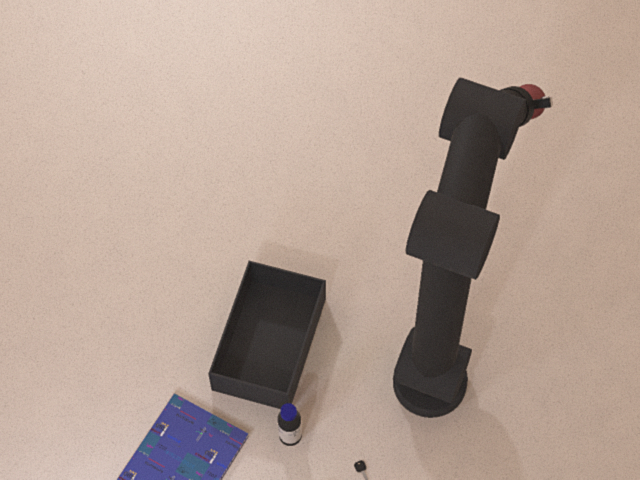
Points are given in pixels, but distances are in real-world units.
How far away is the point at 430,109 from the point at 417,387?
69.3 centimetres

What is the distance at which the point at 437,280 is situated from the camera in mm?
2329

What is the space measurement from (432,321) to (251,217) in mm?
640

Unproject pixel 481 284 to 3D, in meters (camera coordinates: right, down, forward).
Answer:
(0.326, 0.090, 2.893)

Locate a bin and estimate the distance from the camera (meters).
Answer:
(268, 335), 2.841 meters

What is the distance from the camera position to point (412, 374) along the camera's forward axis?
2.670m

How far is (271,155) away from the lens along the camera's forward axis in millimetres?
3043

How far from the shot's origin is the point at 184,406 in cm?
275.8

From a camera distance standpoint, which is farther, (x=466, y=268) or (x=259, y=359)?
(x=259, y=359)

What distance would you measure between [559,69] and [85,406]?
4.115 feet

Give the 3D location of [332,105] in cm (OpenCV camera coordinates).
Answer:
(2.7, -29.1, 310.2)

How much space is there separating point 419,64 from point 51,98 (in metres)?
0.806

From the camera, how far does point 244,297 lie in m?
2.862

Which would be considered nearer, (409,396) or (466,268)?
(466,268)

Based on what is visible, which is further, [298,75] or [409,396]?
[298,75]

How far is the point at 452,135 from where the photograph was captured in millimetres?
2413

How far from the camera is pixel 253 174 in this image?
302.1 cm

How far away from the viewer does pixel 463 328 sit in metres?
2.847
